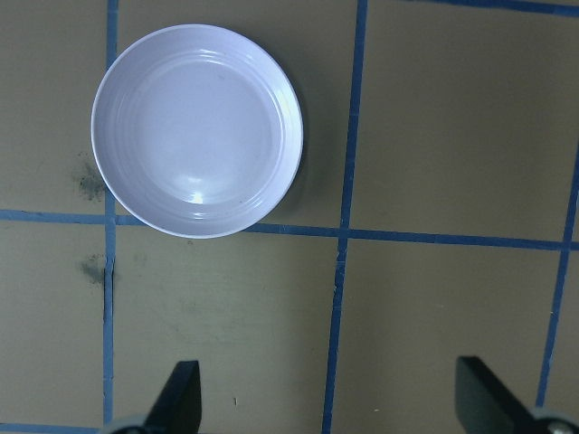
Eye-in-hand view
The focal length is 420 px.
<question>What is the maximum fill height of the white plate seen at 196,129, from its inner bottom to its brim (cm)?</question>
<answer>about 2.3 cm</answer>
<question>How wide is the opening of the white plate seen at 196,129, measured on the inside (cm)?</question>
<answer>about 19.0 cm</answer>
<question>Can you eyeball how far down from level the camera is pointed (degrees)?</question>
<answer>about 82°</answer>
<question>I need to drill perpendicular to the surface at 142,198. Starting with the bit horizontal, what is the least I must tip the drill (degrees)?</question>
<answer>about 48°</answer>
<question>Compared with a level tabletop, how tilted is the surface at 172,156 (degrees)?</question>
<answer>about 1°</answer>
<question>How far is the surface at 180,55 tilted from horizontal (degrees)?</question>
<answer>about 28°</answer>
